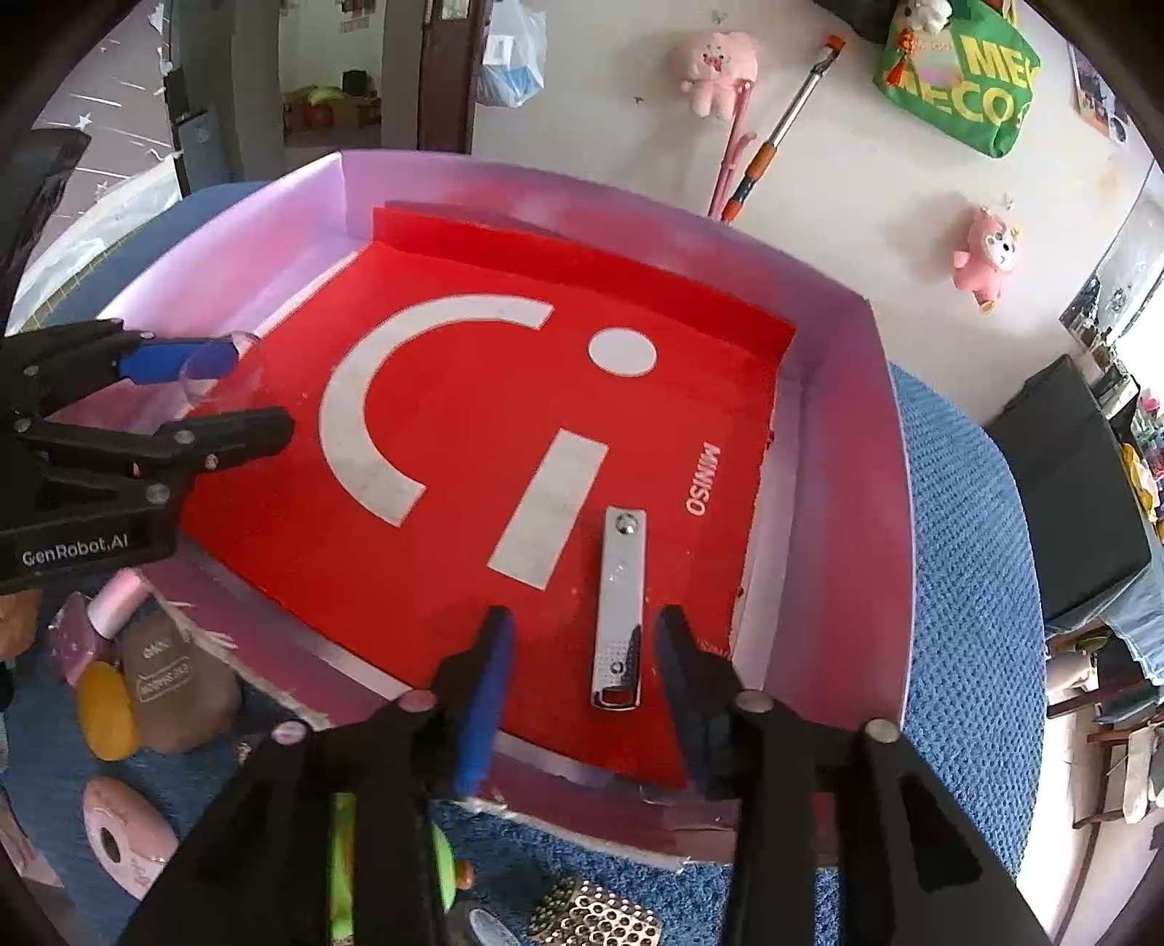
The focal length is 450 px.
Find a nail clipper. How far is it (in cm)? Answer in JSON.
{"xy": [620, 605], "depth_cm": 13.3}
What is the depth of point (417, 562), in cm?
13.8
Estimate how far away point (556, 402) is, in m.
0.18
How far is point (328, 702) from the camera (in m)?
0.09
